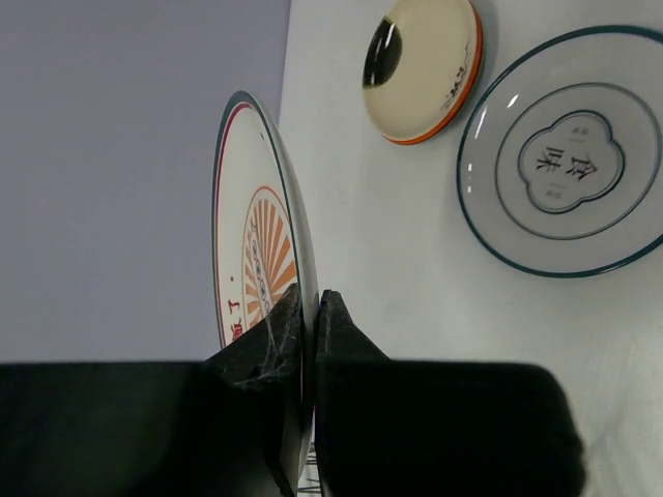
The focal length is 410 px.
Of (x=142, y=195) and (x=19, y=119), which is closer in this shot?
(x=19, y=119)

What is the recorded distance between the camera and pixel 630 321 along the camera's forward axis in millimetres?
274

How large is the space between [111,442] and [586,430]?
358mm

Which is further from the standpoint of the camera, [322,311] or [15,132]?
[15,132]

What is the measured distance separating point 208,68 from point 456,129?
408mm

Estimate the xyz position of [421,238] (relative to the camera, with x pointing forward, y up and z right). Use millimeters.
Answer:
(427, 7, 96)

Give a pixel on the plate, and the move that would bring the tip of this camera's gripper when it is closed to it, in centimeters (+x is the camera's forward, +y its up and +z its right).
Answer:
(261, 249), offset (5.0, 1.5, -2.8)

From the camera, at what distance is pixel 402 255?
44.7 centimetres

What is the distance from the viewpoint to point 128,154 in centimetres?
56.7

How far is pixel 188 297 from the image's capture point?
648 millimetres

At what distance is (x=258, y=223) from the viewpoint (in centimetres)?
20.1

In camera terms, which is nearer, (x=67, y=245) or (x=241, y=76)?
(x=67, y=245)

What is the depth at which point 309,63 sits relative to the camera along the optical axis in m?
0.611

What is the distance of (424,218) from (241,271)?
0.822 ft

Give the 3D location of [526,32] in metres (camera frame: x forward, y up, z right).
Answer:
(0.338, 0.179, 0.166)

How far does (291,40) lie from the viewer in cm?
65.8

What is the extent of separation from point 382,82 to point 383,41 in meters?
0.043

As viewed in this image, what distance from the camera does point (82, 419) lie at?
2.9 centimetres
